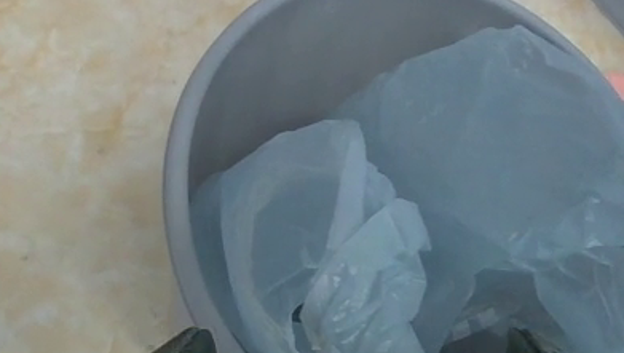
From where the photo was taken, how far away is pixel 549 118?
0.24m

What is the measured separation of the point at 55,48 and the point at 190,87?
336mm

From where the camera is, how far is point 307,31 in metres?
0.34

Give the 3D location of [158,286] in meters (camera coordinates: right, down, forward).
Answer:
(-0.114, 0.083, 0.519)

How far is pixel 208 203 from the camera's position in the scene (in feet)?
0.91

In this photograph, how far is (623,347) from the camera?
0.943 feet

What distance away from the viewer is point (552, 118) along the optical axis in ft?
0.77

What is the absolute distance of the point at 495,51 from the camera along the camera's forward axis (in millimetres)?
259

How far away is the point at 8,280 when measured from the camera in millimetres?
492

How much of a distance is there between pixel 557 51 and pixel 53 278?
390 millimetres

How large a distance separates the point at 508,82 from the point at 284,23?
11.6cm

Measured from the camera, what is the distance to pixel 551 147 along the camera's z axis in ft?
0.76

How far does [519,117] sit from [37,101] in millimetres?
421

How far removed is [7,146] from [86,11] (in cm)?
13.7

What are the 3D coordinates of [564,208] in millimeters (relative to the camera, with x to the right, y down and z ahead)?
(84, 11, 224)

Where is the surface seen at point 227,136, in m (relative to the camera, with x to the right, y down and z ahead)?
(-0.037, -0.017, 0.315)

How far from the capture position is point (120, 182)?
0.55m

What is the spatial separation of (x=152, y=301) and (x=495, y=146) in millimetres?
340
